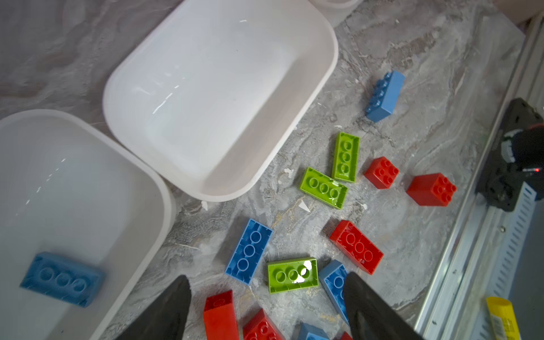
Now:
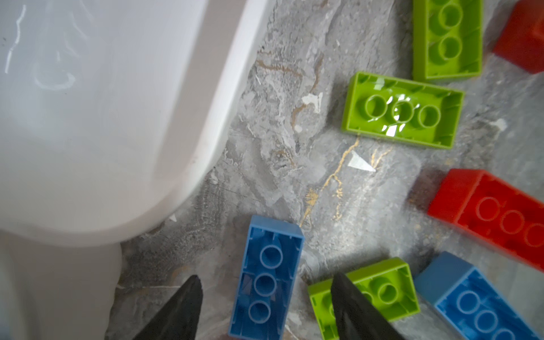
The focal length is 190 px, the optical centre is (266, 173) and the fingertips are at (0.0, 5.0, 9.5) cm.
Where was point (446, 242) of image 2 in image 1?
[337, 256]
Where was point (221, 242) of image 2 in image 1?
[227, 228]
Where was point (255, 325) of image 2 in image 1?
[238, 272]
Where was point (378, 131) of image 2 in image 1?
[313, 193]
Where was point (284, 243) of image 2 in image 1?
[262, 232]
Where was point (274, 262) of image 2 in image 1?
[256, 240]
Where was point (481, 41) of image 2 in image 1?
[358, 170]
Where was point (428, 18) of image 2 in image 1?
[338, 154]
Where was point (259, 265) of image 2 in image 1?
[248, 240]
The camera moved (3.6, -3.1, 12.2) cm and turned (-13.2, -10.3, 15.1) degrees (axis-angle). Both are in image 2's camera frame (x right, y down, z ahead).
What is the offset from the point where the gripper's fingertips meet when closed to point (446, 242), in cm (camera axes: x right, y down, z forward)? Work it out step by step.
In image 1: (337, 256)
Lens distortion: small
With the camera's turn undone = (337, 256) rotated by (13.2, 10.3, -15.1) degrees = (388, 188)
Shift in x = 388 - 446 = -58 px
Pixels from centre = 388 - 266 = 122 px
Depth = (focal length * move right - pixels from centre * move ahead) / shift = (190 * 3.6 - 122 * 12.2) / (-58) = (684 - 1488.4) / (-58) = -804.4 / (-58) = 13.9 cm
Right of the camera: about 13.2 cm
Down from the camera: about 4.7 cm
Offset = (right, down, depth) - fingertips = (13.2, 4.7, 13.9) - (0.0, 5.0, 9.5) = (13.2, -0.3, 4.4) cm
Is that point where the fingertips would close? no
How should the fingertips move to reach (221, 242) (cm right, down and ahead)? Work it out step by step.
In image 1: (227, 228)
Lens distortion: small
With the camera's turn undone = (227, 228) rotated by (13.2, 10.3, -15.1) degrees = (271, 186)
Shift in y = 186 - 242 = -56 px
Pixels from centre = 186 - 173 = 13 px
Depth = (focal length * move down - pixels from centre * move ahead) / shift = (190 * (-3.1) - 13 * 12.2) / (-56) = (-589 - 158.6) / (-56) = -747.6 / (-56) = 13.3 cm
Right of the camera: about -3.2 cm
Down from the camera: about 4.5 cm
Offset = (right, down, depth) - fingertips = (-3.2, 4.5, 13.3) - (0.0, 5.0, 9.5) = (-3.2, -0.5, 3.8) cm
Is that point where the fingertips would close? no
